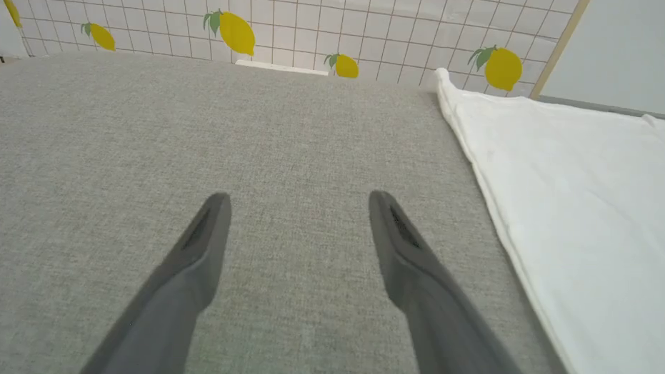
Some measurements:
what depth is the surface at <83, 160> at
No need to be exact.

19 cm

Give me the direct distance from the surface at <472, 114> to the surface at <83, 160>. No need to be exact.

27 cm

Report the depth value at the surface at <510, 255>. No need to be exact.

18 cm

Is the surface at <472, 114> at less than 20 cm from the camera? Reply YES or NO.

NO

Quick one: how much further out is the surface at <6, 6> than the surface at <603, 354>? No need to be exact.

59 cm

